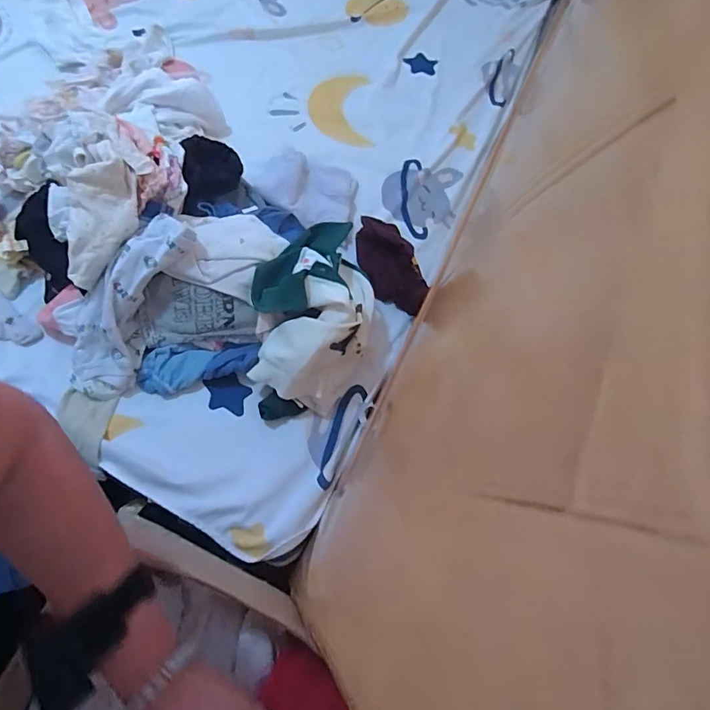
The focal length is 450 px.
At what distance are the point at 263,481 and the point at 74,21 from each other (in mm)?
1139

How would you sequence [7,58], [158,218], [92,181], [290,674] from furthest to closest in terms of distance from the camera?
[7,58], [158,218], [92,181], [290,674]

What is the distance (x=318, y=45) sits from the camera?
1.025 m

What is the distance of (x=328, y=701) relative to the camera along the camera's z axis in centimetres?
48.5

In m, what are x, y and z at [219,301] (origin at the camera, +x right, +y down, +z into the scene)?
(-0.211, -0.084, 0.667)

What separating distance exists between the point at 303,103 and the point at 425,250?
444mm

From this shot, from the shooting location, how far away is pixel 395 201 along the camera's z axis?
2.839 feet

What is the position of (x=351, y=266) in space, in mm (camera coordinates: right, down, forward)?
(-11, -147, 729)

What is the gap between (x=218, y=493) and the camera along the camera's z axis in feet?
2.062

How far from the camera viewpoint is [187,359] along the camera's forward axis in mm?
683

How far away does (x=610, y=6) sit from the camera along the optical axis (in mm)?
989

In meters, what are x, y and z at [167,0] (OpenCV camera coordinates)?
(-0.465, -0.879, 1.004)

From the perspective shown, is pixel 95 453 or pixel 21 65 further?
pixel 21 65

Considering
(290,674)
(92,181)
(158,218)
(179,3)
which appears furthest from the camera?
(179,3)

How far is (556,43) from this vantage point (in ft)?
3.521

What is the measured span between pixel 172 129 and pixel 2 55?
53.8cm

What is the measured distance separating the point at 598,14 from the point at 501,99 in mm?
271

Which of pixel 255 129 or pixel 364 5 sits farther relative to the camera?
pixel 364 5

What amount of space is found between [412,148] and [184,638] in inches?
35.65

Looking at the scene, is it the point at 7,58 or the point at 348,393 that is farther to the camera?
the point at 7,58

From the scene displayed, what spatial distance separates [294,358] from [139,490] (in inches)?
11.41

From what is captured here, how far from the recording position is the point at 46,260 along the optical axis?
65.6 centimetres

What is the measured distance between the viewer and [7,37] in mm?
925
